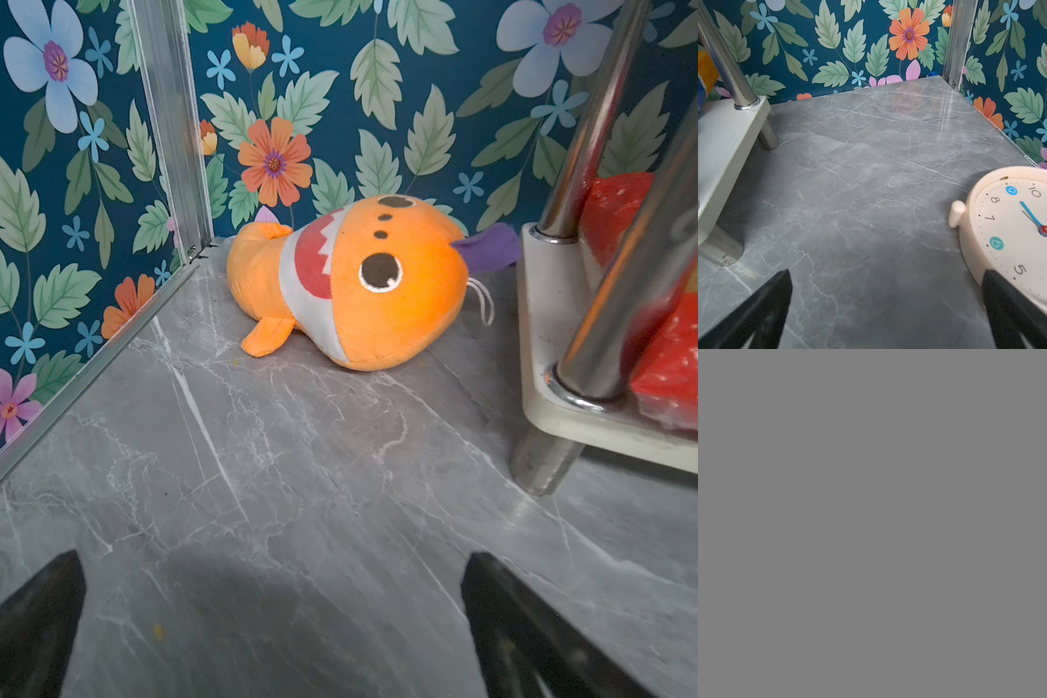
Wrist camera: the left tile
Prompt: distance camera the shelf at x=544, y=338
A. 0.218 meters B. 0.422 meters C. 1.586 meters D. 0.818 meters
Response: A.

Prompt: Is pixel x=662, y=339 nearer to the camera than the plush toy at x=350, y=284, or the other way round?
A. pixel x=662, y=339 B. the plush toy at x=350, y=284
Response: A.

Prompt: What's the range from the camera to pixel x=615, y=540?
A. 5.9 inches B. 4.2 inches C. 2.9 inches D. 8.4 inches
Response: D.

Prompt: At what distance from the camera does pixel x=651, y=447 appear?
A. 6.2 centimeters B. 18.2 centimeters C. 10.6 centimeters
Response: B.

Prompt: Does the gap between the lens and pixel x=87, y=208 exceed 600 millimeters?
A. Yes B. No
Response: B.

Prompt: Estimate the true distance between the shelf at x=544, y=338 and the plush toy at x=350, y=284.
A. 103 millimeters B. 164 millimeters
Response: A.

